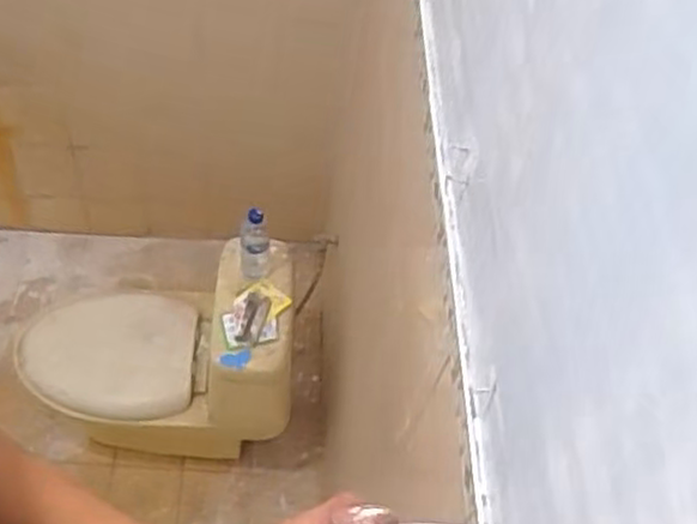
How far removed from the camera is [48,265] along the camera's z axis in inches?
103.03

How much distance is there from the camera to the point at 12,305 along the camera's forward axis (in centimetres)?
258.2

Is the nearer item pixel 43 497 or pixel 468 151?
pixel 43 497

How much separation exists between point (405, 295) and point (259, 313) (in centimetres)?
70.5

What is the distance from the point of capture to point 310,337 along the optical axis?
2602 mm

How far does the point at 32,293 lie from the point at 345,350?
3.304ft

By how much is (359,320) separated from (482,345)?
157.8cm

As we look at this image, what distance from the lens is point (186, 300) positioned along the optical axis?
2217 mm

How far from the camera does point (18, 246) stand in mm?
2606

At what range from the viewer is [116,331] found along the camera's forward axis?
6.664ft

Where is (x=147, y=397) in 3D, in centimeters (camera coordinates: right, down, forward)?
(-48.8, 32.7, 200.8)

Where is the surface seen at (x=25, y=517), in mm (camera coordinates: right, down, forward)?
(-153, 120, 386)

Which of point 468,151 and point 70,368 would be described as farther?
point 70,368

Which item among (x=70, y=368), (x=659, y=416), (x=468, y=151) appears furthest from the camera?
(x=70, y=368)

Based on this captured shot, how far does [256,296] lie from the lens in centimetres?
184.7

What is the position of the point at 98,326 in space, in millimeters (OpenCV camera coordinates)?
(-622, 161, 2045)

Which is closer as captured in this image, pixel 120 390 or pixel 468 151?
pixel 468 151

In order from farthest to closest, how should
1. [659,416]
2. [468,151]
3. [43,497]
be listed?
[468,151]
[659,416]
[43,497]

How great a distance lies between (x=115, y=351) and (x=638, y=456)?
1654 millimetres

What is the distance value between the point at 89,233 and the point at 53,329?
644mm

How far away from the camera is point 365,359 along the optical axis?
255.2 cm

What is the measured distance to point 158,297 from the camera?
2108 mm

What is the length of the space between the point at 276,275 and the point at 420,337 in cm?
62.4
